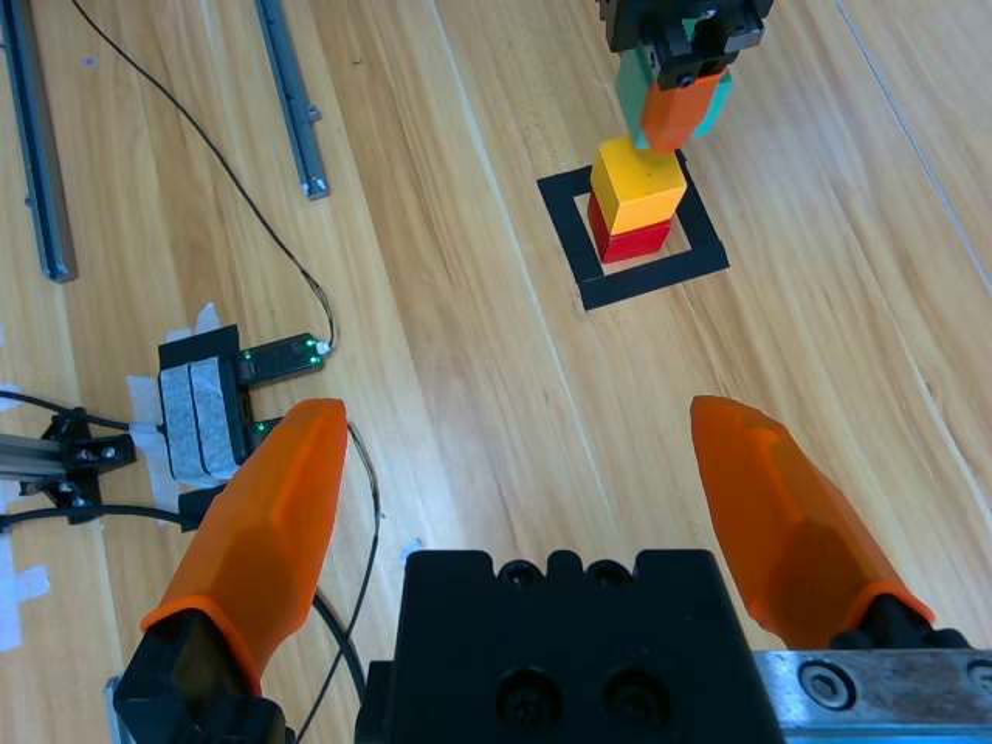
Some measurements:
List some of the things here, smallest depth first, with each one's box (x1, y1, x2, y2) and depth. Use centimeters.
metal rail: [755, 649, 992, 744]; 7.0 cm
yellow block: [592, 136, 687, 236]; 33.5 cm
metal rail: [0, 434, 65, 482]; 34.2 cm
black electronic device: [158, 326, 330, 484]; 38.6 cm
red block: [587, 192, 671, 264]; 38.9 cm
black square frame: [538, 152, 730, 312]; 40.9 cm
metal rail: [0, 0, 78, 282]; 42.5 cm
metal rail: [256, 0, 330, 200]; 43.1 cm

